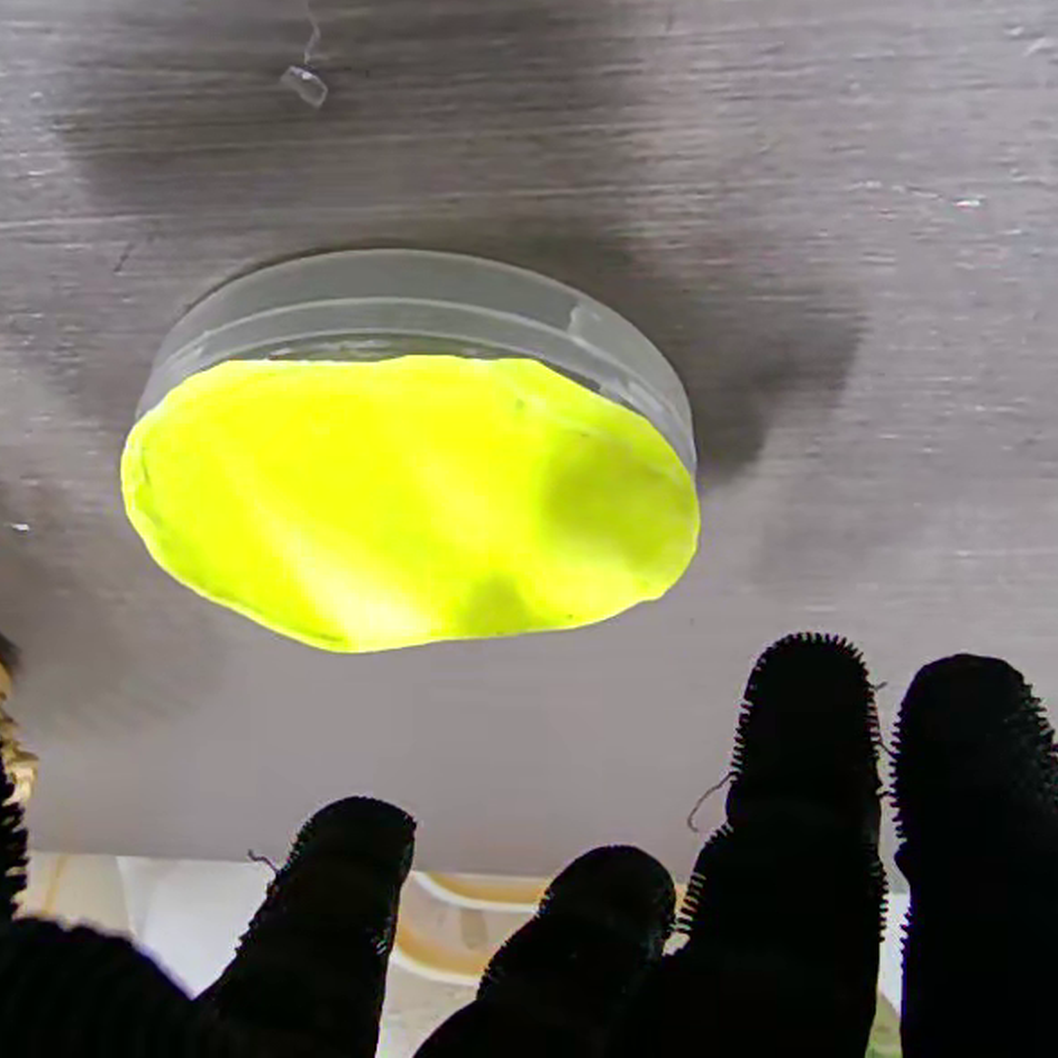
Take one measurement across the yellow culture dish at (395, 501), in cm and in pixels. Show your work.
Actual span ≈ 8.7 cm
Edge pixels: (128, 510), (695, 494)
Span in the image = √((695 − 128)² + (510 − 494)²) = 567 px
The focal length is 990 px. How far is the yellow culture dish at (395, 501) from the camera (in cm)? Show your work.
Distance from the camera = focal length × actual span / span in the image = 990 × 8.7 / 567 = 15.2 cm
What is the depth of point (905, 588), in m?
0.204
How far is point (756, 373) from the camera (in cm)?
14.7
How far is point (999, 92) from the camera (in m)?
0.104
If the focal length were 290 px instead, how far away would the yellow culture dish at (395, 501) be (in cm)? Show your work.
Distance from the camera = focal length × actual span / span in the image = 290 × 8.7 / 567 = 4.4 cm
